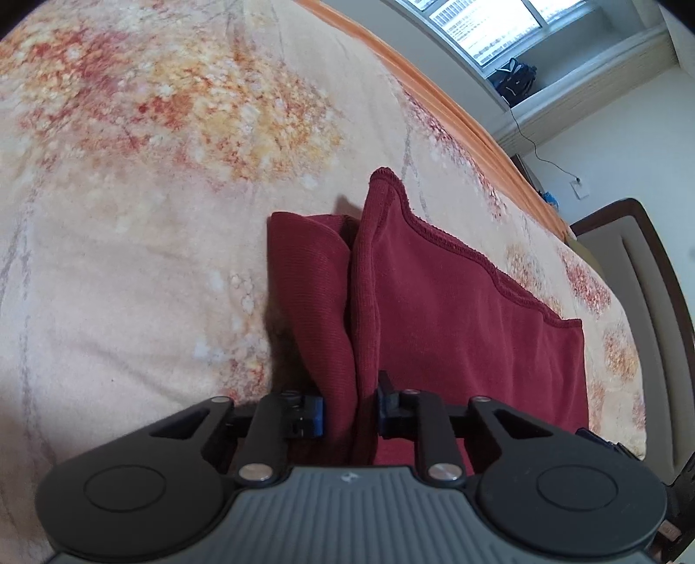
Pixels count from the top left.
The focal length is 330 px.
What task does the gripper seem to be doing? It seems to be folding or handling a piece of cloth on a bed.
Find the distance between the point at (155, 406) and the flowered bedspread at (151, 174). 3.6 in
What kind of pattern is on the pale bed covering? It has blotchy, flower-like clusters in red, orange and yellow on a cream background.
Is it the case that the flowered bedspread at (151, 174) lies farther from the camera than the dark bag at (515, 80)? no
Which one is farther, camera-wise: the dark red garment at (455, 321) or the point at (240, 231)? That's the dark red garment at (455, 321).
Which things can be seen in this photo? A dark red cloth, a patterned bedspread, a black gripper, a headboard, a window, a dark bag and a cable running to the wall are in view.
